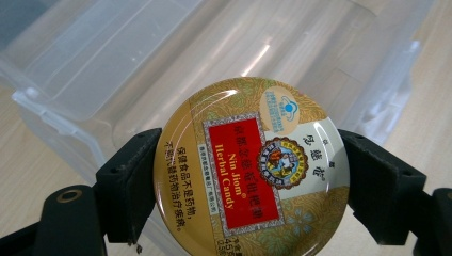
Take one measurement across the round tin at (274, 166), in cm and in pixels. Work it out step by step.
Actual span ≈ 6.7 cm
Opposite edges: (155, 166), (348, 166)
Span in the image = 348 - 155 = 193 px
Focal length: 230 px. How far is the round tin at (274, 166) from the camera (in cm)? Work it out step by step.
Distance from the camera = focal length * actual span / span in the image = 230 * 6.7 / 193 = 8.0 cm
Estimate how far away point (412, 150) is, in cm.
22.6
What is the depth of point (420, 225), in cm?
6.5
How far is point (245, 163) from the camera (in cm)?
7.8
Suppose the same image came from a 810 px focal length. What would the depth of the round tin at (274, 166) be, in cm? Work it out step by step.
Distance from the camera = focal length * actual span / span in the image = 810 * 6.7 / 193 = 28.1 cm
